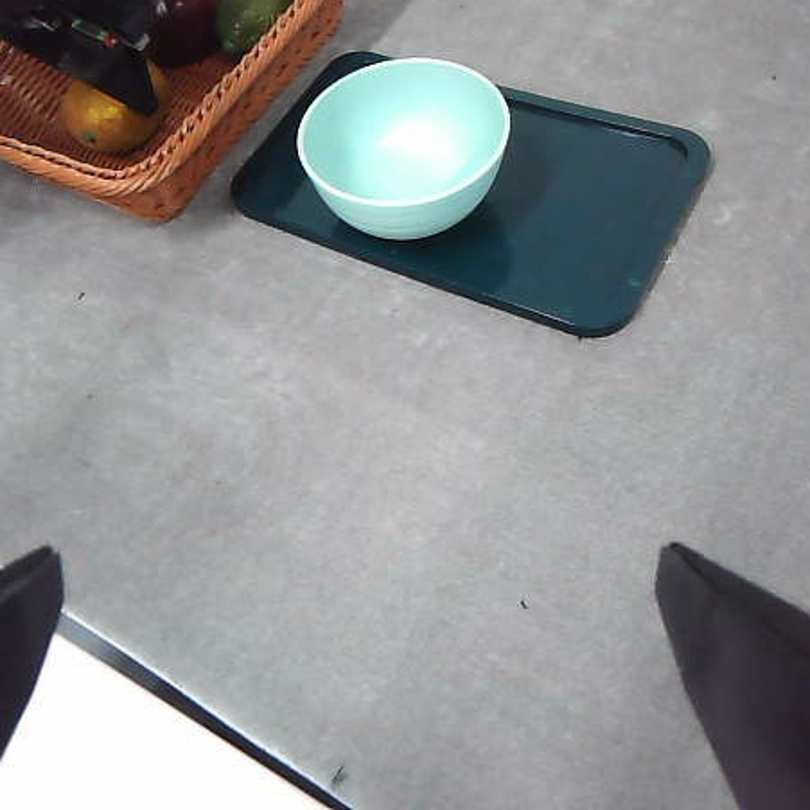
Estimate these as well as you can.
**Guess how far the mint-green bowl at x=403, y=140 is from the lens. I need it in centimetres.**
Roughly 50.8 cm.

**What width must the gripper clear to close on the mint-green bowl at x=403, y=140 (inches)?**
4.7 in wide.

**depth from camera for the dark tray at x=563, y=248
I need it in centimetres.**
About 46.7 cm.

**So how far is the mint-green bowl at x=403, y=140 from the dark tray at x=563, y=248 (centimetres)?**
My estimate is 12.4 cm.

